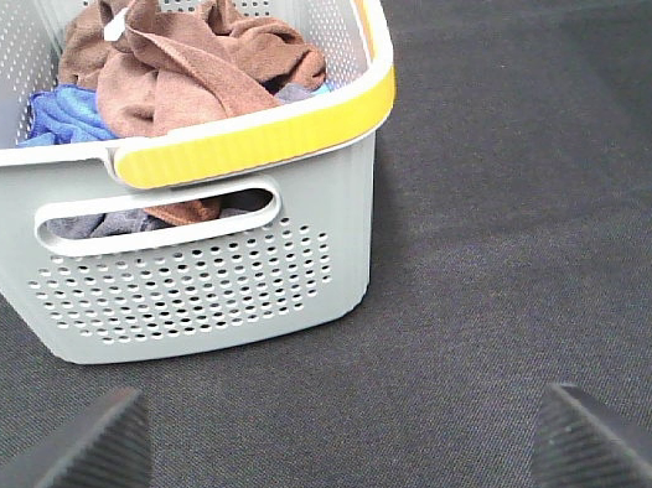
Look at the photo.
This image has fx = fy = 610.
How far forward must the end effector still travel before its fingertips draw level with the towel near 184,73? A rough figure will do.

Roughly 0.34 meters.

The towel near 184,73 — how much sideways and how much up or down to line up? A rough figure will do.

Left by 0.10 meters, up by 0.05 meters.

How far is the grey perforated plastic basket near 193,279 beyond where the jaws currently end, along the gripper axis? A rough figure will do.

Roughly 0.22 meters.

